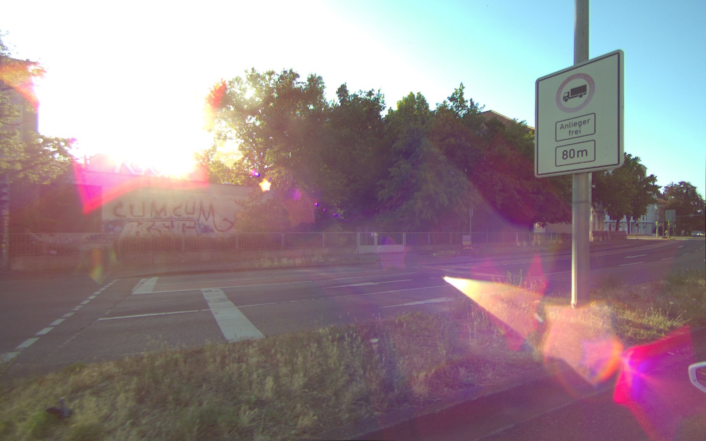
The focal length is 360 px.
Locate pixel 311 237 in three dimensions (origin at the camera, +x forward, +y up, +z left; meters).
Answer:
(20.82, -0.83, 2.55)

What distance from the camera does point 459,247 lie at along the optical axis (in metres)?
23.4

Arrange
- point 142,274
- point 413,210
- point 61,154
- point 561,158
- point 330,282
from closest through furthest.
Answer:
1. point 561,158
2. point 330,282
3. point 142,274
4. point 61,154
5. point 413,210

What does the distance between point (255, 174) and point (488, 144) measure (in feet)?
105

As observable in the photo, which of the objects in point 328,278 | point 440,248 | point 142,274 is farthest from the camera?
point 440,248

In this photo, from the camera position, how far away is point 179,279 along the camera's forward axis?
450 inches

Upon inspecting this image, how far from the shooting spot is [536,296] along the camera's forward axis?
643cm

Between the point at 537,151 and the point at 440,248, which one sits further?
the point at 440,248

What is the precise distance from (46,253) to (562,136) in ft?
58.3

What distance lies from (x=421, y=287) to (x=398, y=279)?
6.22 feet

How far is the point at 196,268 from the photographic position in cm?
1442

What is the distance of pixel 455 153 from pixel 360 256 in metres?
11.6

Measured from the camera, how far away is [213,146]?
49.3 metres

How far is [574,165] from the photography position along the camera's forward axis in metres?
5.54

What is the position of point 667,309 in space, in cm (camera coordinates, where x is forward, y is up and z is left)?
(548, -126, -472)

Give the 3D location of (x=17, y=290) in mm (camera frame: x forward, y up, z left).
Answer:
(9467, -1691, 8860)

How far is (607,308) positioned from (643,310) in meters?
0.52

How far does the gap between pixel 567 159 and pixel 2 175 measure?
60.0 ft

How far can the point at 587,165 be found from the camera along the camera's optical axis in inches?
212

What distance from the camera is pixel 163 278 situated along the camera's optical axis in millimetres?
12085

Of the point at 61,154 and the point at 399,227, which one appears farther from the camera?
the point at 399,227

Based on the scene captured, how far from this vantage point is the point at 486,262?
15.6 metres

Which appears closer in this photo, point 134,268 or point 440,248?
point 134,268
